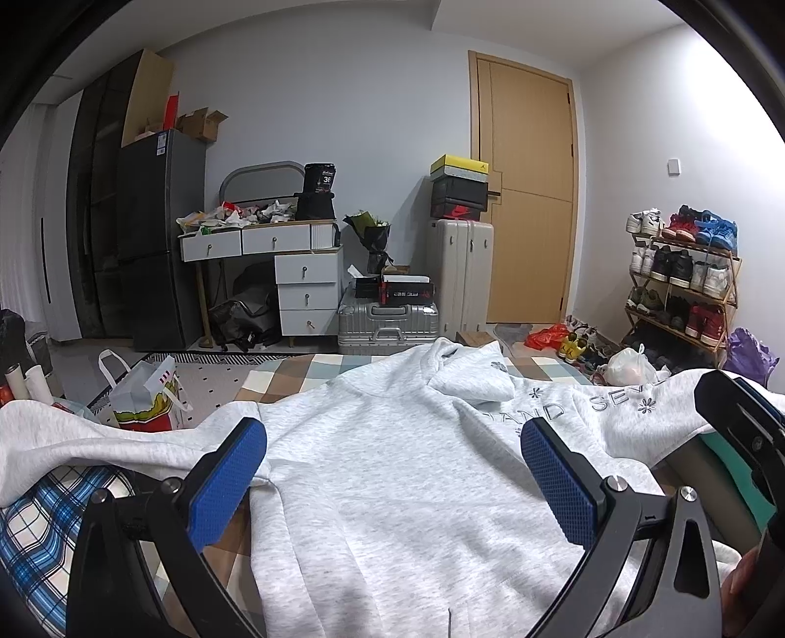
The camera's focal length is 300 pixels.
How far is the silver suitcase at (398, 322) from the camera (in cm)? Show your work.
True span ≈ 48.0 cm
Edges: (338, 319), (438, 324)
Span in pixels = √((438 - 338)² + (324 - 319)²) = 100 px
Depth = focal length · true span / span in pixels = 300 · 48.0 / 100 = 144.0 cm
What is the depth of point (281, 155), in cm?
162.8
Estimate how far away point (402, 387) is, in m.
0.316
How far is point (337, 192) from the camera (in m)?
1.765
